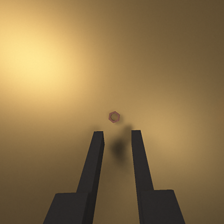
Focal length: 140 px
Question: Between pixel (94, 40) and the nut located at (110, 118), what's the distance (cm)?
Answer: ~10.1 centimetres

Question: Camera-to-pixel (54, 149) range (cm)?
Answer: ~17.6 centimetres

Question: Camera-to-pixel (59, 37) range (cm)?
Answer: ~17.7 centimetres

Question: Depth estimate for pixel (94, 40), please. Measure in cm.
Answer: ~17.3 centimetres

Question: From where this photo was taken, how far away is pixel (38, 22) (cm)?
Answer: ~18.0 centimetres

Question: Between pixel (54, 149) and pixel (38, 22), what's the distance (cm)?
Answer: ~16.0 centimetres

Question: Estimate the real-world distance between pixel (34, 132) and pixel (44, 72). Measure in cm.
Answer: ~7.5 centimetres

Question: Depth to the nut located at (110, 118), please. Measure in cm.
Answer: ~16.3 centimetres

